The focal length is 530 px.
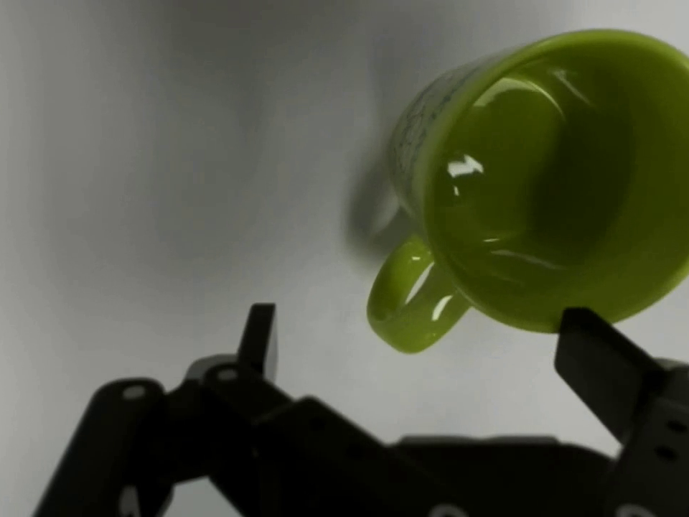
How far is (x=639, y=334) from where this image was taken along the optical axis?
270 millimetres

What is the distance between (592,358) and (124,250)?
20.6 centimetres

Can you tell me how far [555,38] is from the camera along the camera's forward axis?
0.460 feet

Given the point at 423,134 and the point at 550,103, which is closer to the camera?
the point at 423,134

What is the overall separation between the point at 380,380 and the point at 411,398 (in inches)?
0.78

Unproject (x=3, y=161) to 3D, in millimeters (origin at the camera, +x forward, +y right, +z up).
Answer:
(237, -158, 45)

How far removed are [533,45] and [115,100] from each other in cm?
17.7

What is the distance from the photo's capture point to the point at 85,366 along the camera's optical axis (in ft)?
0.880

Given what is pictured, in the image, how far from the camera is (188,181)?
24.2 centimetres

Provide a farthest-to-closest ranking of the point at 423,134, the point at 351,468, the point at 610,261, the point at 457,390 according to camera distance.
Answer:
the point at 457,390 > the point at 610,261 > the point at 423,134 > the point at 351,468

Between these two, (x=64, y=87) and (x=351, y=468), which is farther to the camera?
(x=64, y=87)

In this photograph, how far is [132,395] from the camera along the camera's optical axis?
10.4 cm

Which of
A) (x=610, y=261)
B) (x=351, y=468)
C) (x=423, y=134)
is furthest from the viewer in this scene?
(x=610, y=261)

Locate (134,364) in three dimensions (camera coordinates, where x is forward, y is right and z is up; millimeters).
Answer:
(269, -109, -55)

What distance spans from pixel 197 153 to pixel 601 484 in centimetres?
20.7

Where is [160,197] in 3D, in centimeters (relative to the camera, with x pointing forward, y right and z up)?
(24.4, -8.7, 2.9)

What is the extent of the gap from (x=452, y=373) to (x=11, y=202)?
9.14 inches

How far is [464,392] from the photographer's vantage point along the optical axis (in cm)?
27.8

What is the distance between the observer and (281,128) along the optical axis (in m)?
0.237

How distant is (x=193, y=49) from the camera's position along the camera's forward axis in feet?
0.741

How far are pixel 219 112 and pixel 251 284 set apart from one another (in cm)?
8.3

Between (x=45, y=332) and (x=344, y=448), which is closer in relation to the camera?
(x=344, y=448)

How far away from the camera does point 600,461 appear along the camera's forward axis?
0.093m
